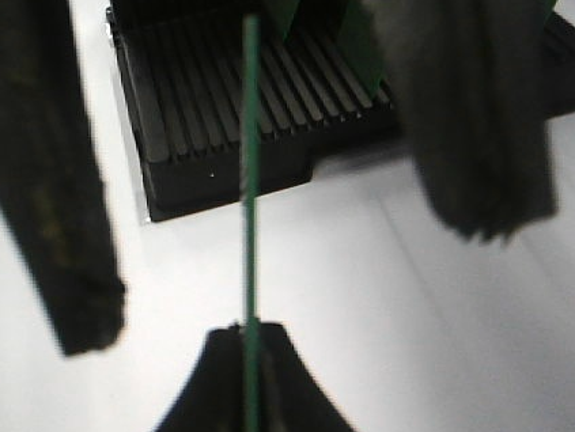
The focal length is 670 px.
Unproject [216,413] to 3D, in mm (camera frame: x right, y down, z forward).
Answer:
(-9, 25, 85)

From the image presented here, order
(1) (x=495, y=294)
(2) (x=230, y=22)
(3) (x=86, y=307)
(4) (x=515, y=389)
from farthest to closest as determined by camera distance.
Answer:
(2) (x=230, y=22) → (1) (x=495, y=294) → (4) (x=515, y=389) → (3) (x=86, y=307)

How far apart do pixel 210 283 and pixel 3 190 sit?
10.33 inches

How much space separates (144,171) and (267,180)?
0.231ft

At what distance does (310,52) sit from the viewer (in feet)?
1.321

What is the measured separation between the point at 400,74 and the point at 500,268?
0.271 m

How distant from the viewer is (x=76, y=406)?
304 millimetres

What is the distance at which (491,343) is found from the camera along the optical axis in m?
0.315

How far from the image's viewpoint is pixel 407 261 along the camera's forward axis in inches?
13.54

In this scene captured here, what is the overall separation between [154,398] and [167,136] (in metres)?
0.139

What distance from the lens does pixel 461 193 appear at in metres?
0.092

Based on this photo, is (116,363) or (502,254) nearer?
(116,363)

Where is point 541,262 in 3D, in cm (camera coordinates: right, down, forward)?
(12.3, 2.3, 34.0)

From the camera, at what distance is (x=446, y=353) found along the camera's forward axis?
31.3 centimetres

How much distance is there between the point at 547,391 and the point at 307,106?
18.0 cm

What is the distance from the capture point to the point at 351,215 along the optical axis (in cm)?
36.3

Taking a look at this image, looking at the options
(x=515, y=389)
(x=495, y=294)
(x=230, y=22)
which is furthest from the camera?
(x=230, y=22)

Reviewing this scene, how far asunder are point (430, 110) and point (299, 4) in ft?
1.230

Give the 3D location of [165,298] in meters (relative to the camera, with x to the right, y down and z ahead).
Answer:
(-0.062, 0.042, 0.337)

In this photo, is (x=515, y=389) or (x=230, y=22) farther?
(x=230, y=22)

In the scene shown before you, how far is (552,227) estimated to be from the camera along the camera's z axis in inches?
13.89

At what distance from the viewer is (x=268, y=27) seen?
16.82 inches
